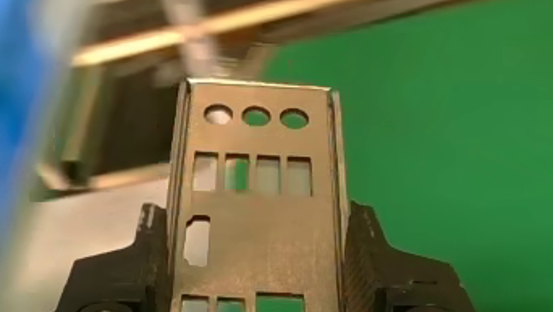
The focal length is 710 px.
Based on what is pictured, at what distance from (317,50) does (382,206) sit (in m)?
0.25

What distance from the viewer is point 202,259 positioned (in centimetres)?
16.3

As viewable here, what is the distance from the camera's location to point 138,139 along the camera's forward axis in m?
1.49

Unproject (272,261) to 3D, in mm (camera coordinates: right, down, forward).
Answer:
(-1, 25, 164)

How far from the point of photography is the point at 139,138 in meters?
1.50

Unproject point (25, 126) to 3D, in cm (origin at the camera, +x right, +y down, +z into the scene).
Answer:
(-12.0, -1.4, 32.9)

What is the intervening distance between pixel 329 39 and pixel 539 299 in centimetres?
40.7

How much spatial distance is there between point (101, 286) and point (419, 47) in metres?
0.70

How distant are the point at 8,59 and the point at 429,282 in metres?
0.23

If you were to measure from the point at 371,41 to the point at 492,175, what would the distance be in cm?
24.5

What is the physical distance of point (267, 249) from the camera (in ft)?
0.55

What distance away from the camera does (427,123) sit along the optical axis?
0.70 meters

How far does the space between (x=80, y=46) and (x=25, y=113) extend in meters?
0.08

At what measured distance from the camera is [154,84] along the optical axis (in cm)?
165.4

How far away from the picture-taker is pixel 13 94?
1.021ft

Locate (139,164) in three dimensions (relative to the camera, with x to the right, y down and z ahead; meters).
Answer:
(-0.281, 0.018, 1.428)

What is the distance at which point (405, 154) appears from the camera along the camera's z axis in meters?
0.68

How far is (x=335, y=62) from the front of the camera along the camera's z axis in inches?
31.51
